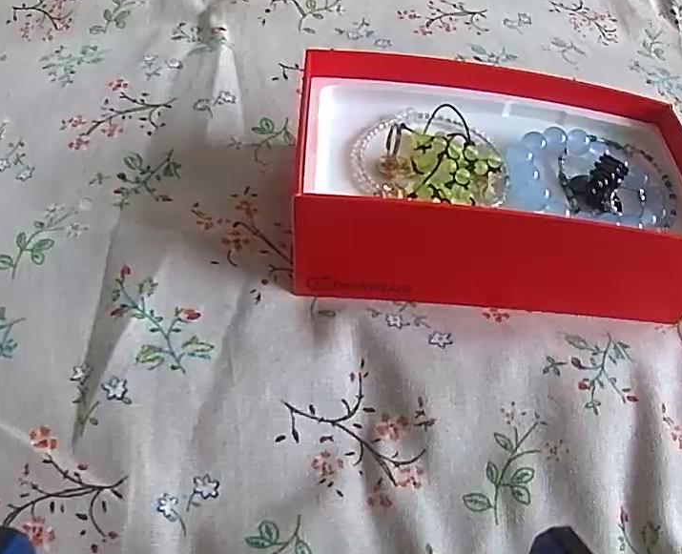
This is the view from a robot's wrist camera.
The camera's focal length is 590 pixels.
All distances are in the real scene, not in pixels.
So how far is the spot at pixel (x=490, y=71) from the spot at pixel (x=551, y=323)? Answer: 114 mm.
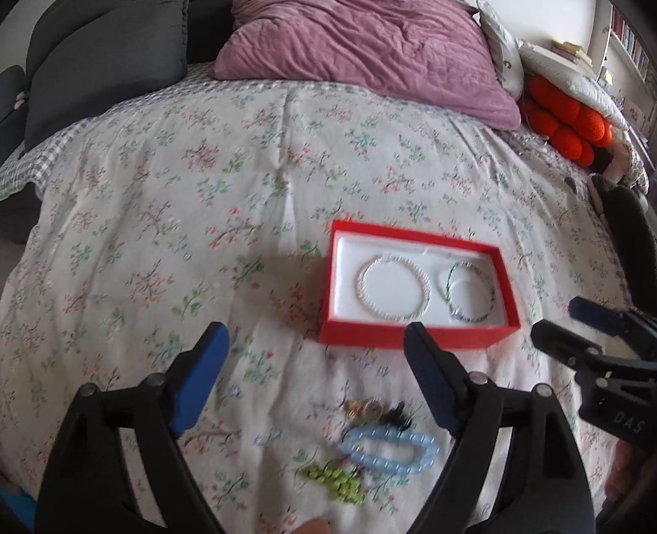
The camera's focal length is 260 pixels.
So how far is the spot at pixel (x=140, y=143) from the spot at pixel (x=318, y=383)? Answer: 435 mm.
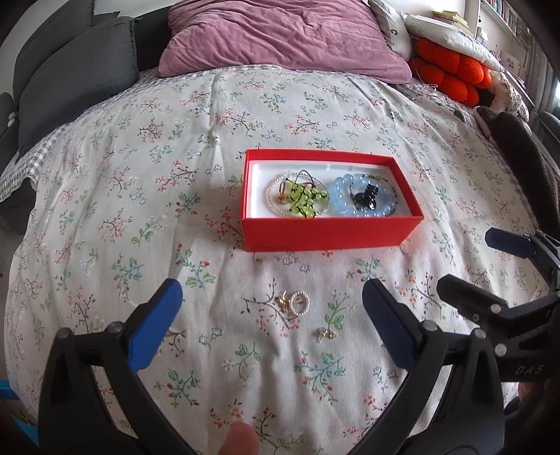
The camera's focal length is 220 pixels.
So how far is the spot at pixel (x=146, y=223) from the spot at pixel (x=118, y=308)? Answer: 103 mm.
